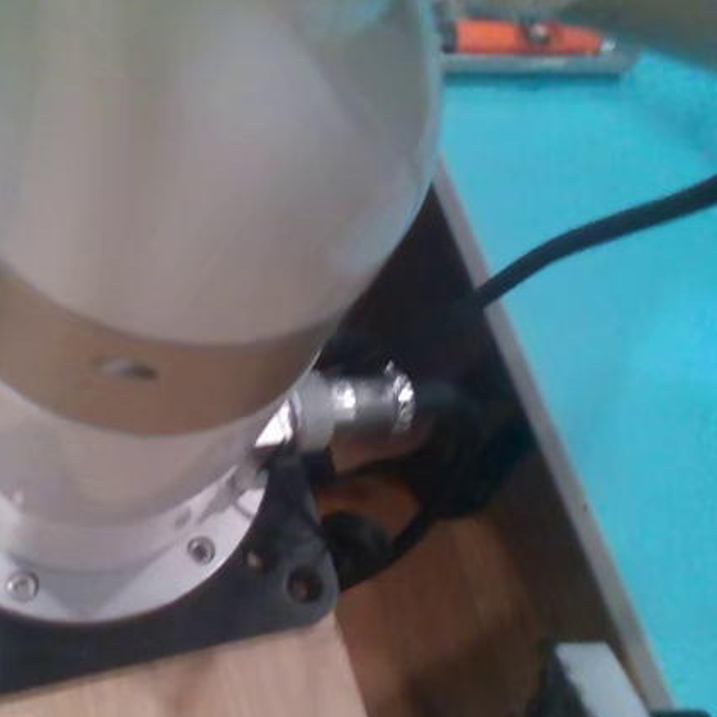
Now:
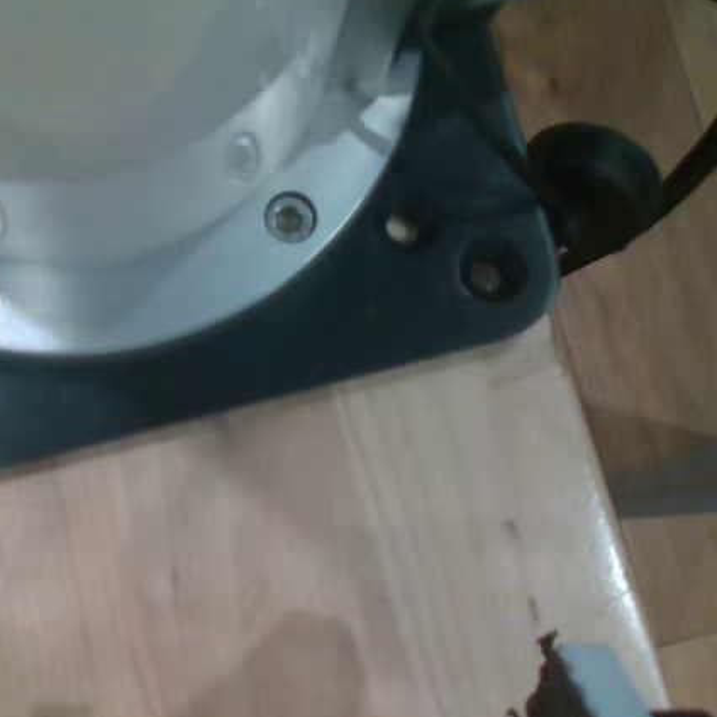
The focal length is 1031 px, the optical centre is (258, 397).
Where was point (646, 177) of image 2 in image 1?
[382, 539]
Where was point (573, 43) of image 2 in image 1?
hidden
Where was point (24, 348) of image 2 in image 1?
[50, 618]
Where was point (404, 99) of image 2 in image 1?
[260, 492]
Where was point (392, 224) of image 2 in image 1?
[250, 556]
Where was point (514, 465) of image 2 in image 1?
[316, 699]
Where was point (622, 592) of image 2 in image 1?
out of view
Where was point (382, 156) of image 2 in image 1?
[248, 520]
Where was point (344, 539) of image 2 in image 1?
out of view
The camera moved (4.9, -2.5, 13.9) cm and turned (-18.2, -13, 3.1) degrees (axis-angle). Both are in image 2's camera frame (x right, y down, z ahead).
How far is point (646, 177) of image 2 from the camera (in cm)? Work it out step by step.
Match in image 1: (382, 539)
Lens distortion: small
With the camera's turn undone = (382, 539) rotated by (18.2, 13, -3.1) degrees = (633, 192)
Shift in y = 192 - 177 = 15 px
Pixels from centre = 192 - 397 = -205 px
Depth = (focal length * move down - pixels from centre * move ahead) / shift = (1031 * (-2.5) - (-205) * 13.9) / 15 = (-2577.5 - (-2849.5)) / 15 = 272 / 15 = 18.1 cm
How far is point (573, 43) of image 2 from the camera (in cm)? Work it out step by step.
Match in image 1: hidden, so can't triangulate
Depth by eye ~ 102.2 cm
